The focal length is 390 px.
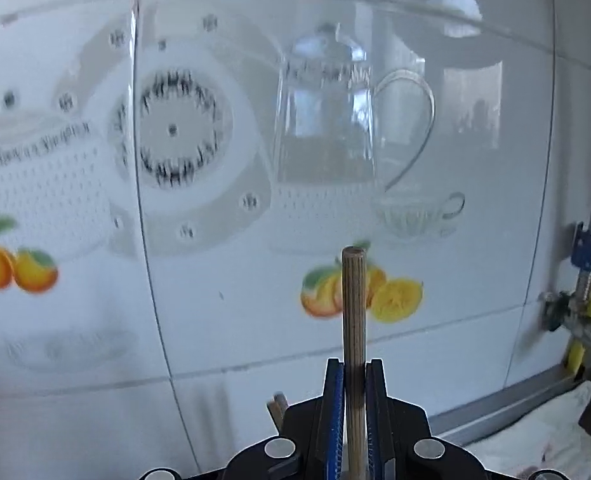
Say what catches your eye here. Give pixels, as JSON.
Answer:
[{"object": "wooden chopstick", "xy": [355, 319]}]

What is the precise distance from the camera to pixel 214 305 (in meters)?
0.249

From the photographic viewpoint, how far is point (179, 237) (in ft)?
0.758

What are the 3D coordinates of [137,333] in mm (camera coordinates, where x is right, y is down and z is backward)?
(-106, 59, -239)

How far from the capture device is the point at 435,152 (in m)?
0.262

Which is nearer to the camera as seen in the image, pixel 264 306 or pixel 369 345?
pixel 264 306

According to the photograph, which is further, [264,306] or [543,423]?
[543,423]

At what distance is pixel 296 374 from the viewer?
283 millimetres

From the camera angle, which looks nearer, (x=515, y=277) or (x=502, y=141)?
(x=502, y=141)

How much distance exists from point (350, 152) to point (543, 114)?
189mm

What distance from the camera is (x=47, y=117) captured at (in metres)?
0.187

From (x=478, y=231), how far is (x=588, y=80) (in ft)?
0.682

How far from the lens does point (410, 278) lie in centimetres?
28.7

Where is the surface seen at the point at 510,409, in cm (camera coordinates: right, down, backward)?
(23.0, 18.3, -34.8)

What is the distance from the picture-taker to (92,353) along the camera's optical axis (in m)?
0.233

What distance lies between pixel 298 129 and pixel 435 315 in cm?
18.8

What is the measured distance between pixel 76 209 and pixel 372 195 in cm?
19.0

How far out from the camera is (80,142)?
0.198 metres
